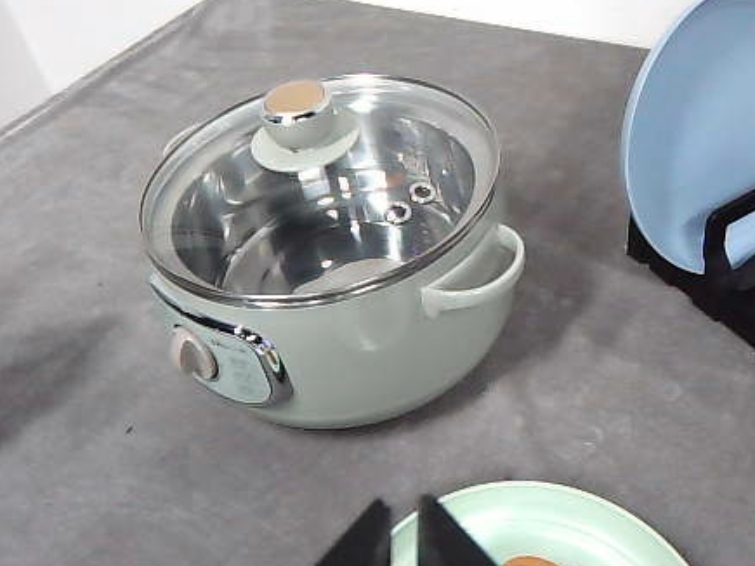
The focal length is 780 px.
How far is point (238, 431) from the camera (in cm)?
55.5
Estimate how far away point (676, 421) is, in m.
0.509
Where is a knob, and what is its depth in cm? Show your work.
Position in the image: (191, 356)
Endpoints: (173, 340), (214, 377)
Size in the image = sqrt((214 - 173)^2 + (377 - 340)^2) = 55 px
True size: about 3.4 cm
Depth = focal length * true size / size in the image = 780 * 3.4 / 55 = 48.2 cm
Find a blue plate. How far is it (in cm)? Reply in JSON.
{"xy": [747, 94], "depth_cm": 54.8}
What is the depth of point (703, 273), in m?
0.554
